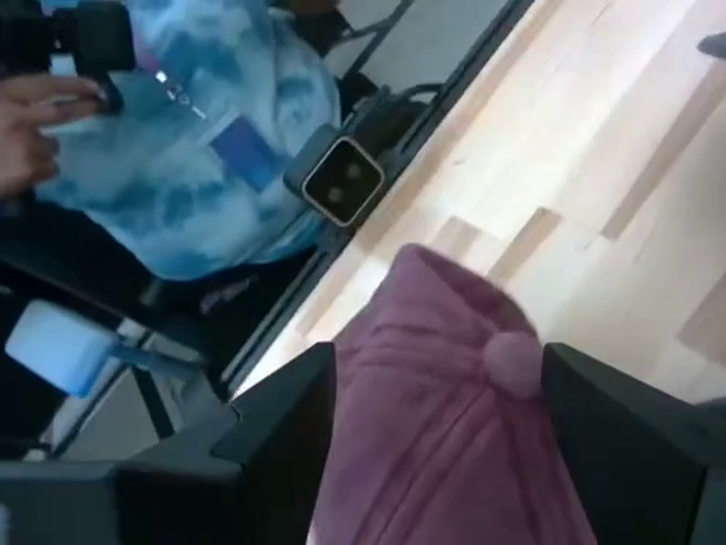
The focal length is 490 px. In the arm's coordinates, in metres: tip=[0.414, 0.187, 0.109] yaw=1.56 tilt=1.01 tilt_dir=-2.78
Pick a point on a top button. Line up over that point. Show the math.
Top button: pixel (508, 361)
Where the gripper would land: (450, 365)
Offset right in the image ≈ 0.013 m
Offset up in the image ≈ -0.001 m
Image right, in the arm's axes = (cos(yaw), sin(yaw)) = (cos(1.56), sin(1.56)) = (0.011, 1.000)
Image up, in the arm's axes = (-sin(yaw), cos(yaw)) = (-1.000, 0.011)
Move = offset right × image right + offset up × image up = 0.013 × (0.011, 1.000) + (-0.001) × (-1.000, 0.011) = (0.001, 0.013) m
New position = tip + move = (0.414, 0.187) + (0.001, 0.013) = (0.415, 0.200) m
Distance to move = √(0.001² + 0.013²) = 0.013 m
Lined up before moving (within 0.02 m)? 0.013 < 0.02, so yes
